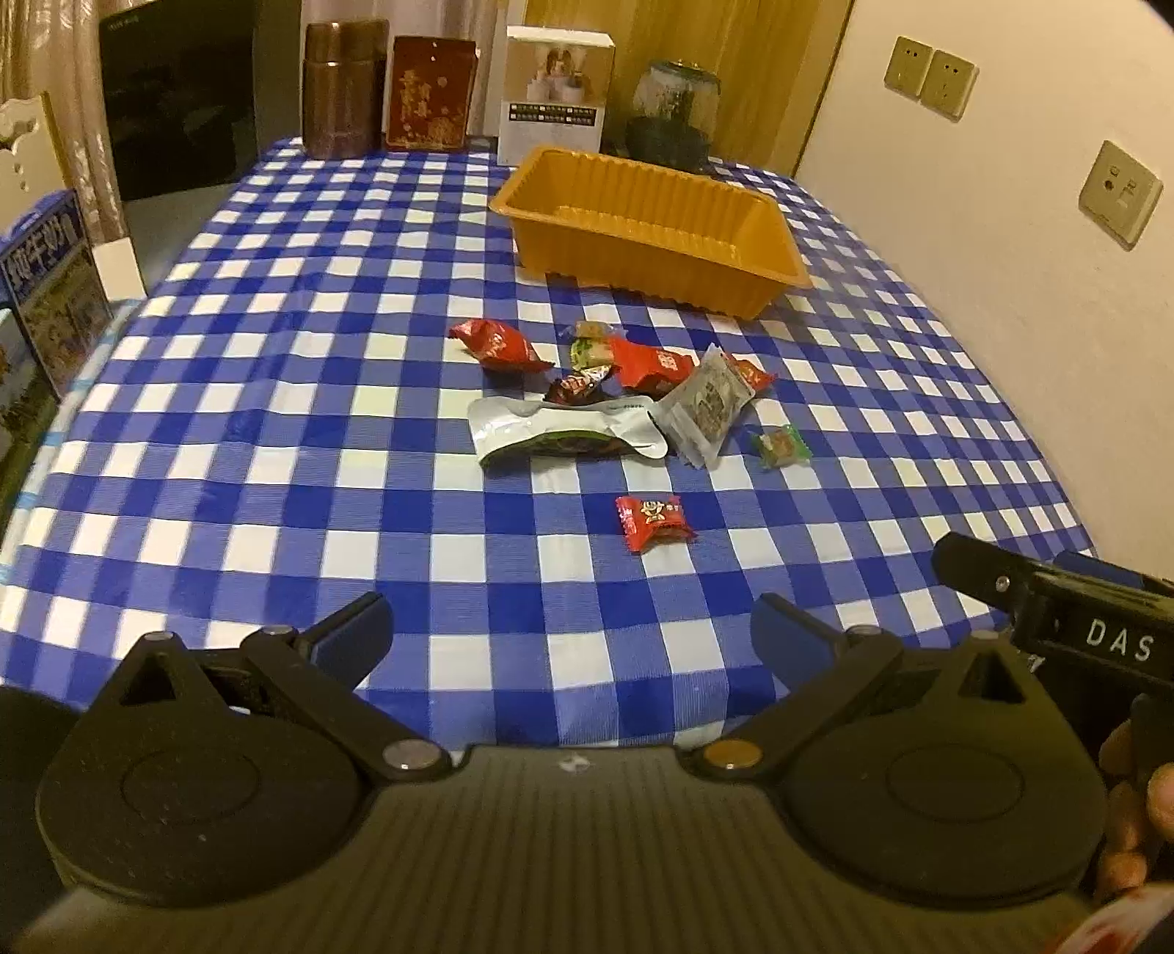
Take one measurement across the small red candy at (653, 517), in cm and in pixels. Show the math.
Physical size ≈ 3.6 cm
Endpoints: (621, 527), (683, 509)
Size in the image = sqrt((683 - 621)^2 + (527 - 509)^2) = 65 px
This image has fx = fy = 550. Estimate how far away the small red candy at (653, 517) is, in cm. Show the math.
Depth = focal length * physical size / size in the image = 550 * 3.6 / 65 = 30.5 cm
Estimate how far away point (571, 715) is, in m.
0.22
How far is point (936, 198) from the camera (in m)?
0.54
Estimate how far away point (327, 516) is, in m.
0.27
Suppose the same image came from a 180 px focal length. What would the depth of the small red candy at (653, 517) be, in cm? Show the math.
Depth = focal length * physical size / size in the image = 180 * 3.6 / 65 = 10.0 cm
